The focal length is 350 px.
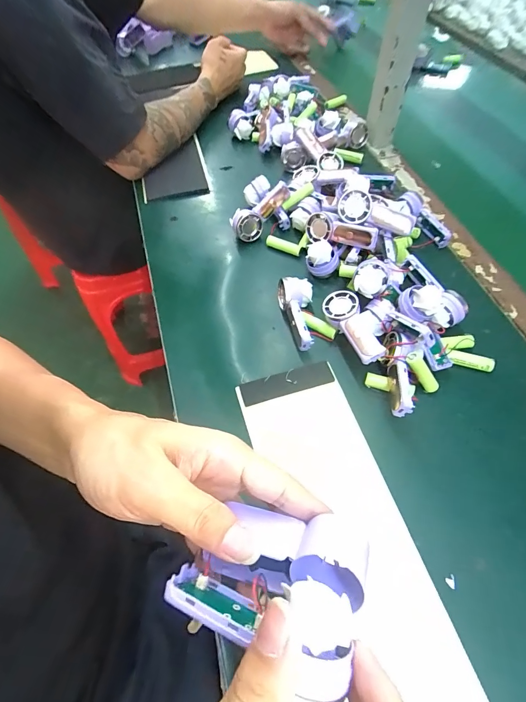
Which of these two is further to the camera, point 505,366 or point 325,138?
point 325,138

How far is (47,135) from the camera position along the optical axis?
1.850ft

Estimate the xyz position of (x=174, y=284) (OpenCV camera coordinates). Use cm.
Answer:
(-11.9, -8.9, 47.7)

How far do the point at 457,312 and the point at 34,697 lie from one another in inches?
19.97

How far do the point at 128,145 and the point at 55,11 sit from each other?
0.16 m

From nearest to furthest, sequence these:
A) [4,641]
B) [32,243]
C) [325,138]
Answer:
[4,641], [325,138], [32,243]

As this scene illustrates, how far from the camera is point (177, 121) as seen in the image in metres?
0.62

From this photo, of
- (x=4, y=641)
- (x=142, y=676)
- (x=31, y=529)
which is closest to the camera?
(x=4, y=641)

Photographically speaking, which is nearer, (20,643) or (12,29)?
(20,643)

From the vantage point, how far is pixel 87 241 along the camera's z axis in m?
0.78

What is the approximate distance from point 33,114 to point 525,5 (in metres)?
1.00

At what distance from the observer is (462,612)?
27.8 cm

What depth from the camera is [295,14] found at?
2.639 ft

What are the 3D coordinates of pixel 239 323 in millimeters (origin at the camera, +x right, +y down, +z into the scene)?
(-30, -35, 443)

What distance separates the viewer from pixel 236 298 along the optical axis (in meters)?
0.47

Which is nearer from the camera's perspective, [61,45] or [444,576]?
[444,576]

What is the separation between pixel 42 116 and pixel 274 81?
424mm

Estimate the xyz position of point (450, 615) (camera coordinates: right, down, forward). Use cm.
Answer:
(14.6, 20.6, 27.6)

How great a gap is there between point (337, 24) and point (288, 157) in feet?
1.50

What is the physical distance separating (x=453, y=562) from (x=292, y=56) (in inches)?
40.58

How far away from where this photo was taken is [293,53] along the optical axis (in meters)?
0.84

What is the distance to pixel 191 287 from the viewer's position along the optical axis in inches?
18.70

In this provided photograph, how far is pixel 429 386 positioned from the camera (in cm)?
36.6
